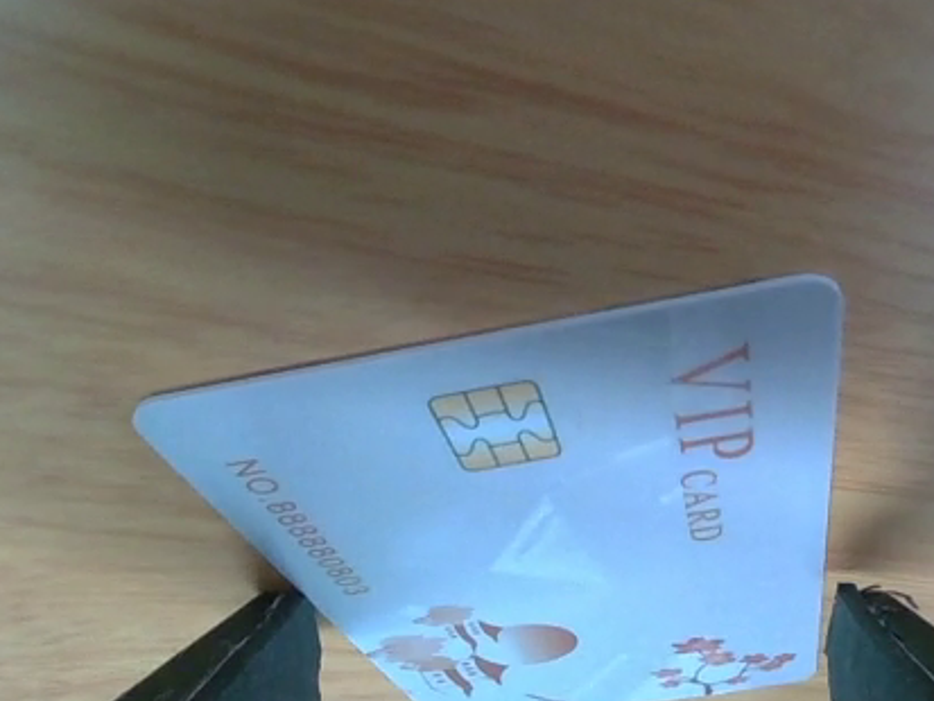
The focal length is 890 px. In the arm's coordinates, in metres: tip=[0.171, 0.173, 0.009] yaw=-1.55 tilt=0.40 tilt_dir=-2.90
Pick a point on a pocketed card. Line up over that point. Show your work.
Pocketed card: pixel (561, 518)
Going straight down, the gripper lands at: (570, 598)
Error right in the image ≈ -0.001 m
Error up in the image ≈ 0.018 m
Image right, in the arm's axes = (cos(yaw), sin(yaw)) = (cos(-1.55), sin(-1.55)) = (0.021, -1.000)
Image up, in the arm's axes = (-sin(yaw), cos(yaw)) = (1.000, 0.021)
Move = error right × image right + error up × image up = -0.001 × (0.021, -1.000) + 0.018 × (1.000, 0.021) = (0.018, 0.001) m
Target = tip + move = (0.171, 0.173) + (0.018, 0.001) = (0.189, 0.174) m
Length of the move = √(0.018² + 0.001²) = 0.018 m
Lined up to begin with (within 0.02 m)? 0.018 < 0.02, so yes
